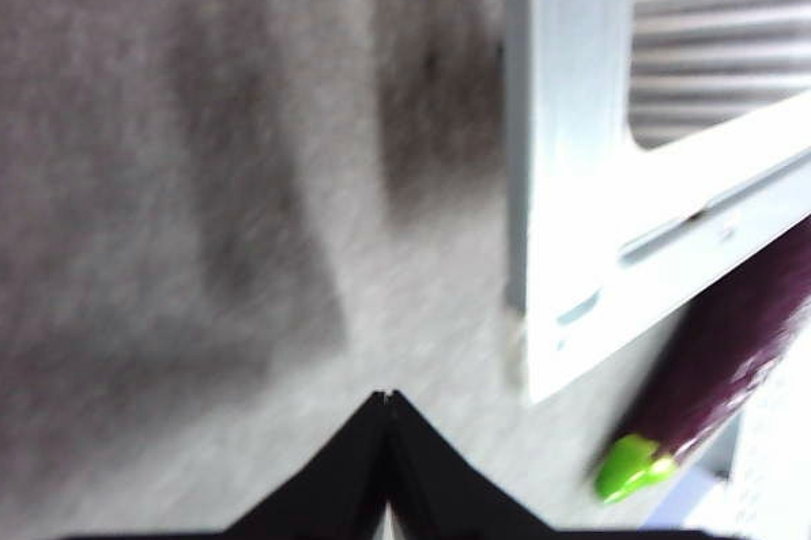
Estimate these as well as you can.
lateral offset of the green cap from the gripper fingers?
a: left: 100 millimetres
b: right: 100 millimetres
b: right: 100 millimetres
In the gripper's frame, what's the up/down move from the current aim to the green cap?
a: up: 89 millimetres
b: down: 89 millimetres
b: down: 89 millimetres
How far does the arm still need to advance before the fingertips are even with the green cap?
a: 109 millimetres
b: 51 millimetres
a: 109 millimetres
